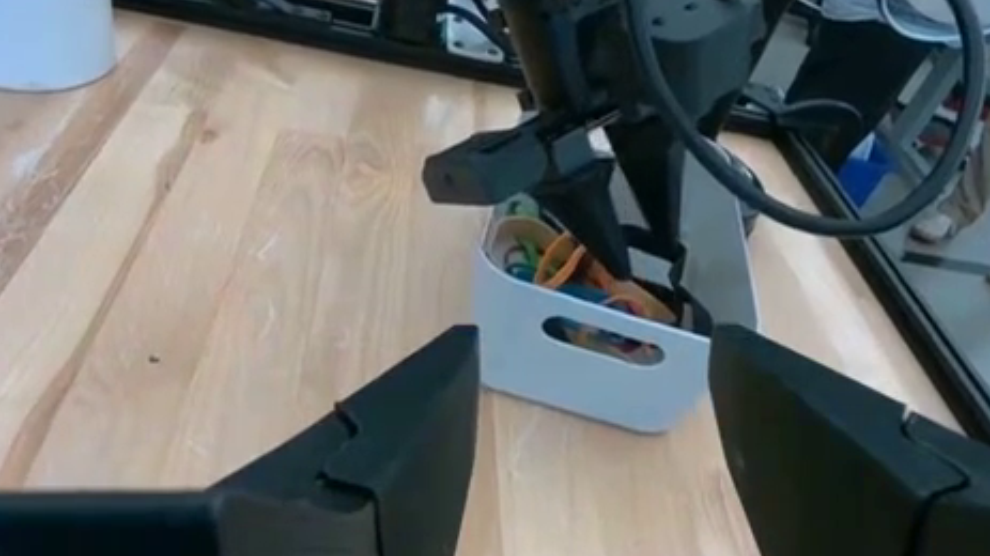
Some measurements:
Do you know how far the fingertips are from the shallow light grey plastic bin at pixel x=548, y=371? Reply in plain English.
The gap from the gripper tips to the shallow light grey plastic bin at pixel x=548, y=371 is around 9.0 in.
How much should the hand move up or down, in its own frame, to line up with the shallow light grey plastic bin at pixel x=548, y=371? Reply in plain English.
The up/down offset of the shallow light grey plastic bin at pixel x=548, y=371 from the tool axis, in the tool frame, is 4.9 in down.
